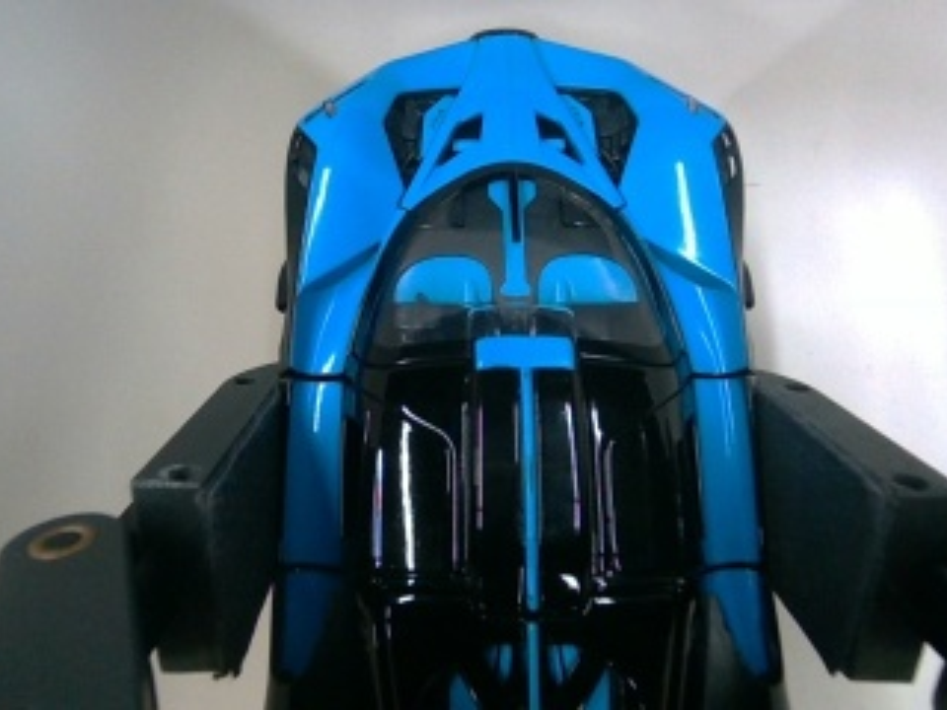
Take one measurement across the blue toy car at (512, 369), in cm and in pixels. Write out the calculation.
Real size ≈ 5.5 cm
Opposite edges: (286, 367), (747, 372)
Size in the image = √((747 − 286)² + (372 − 367)²) = 461 px
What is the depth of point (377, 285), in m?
0.078
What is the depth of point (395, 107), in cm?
8.6
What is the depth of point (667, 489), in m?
0.072
